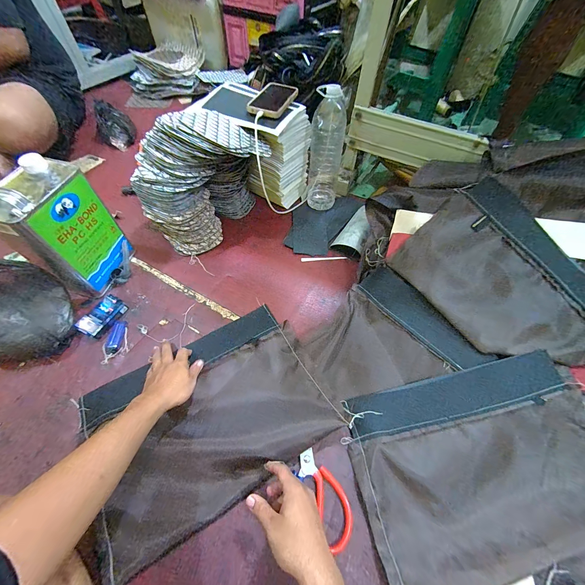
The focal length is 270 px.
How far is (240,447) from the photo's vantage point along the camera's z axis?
0.480 m

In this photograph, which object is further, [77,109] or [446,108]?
[446,108]

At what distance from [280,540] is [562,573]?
1.459 ft

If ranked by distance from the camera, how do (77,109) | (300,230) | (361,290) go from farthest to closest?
(77,109), (300,230), (361,290)

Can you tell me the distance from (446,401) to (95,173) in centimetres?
127.4

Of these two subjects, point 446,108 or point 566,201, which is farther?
point 446,108

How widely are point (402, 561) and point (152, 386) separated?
0.475 metres

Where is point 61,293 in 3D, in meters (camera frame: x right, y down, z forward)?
(-0.496, 0.001, 0.571)

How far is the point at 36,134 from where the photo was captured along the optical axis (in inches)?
31.57

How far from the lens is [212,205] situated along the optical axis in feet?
2.369

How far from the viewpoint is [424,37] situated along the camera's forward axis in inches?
49.32

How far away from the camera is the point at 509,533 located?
16.92 inches

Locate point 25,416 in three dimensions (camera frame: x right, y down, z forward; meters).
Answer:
(-0.527, 0.245, 0.525)

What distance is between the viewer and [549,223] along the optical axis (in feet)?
1.983

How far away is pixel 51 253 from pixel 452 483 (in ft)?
2.830

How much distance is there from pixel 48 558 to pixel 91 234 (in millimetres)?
548

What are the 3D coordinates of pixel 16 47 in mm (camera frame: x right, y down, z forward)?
(-871, -772, 840)

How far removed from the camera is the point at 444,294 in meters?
0.574

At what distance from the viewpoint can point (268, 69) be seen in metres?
0.860

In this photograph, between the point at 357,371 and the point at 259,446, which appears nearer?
the point at 259,446

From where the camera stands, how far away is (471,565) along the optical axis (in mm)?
410

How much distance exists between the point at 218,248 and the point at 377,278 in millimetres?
431

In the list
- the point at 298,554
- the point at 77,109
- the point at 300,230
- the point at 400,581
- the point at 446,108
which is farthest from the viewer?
the point at 446,108
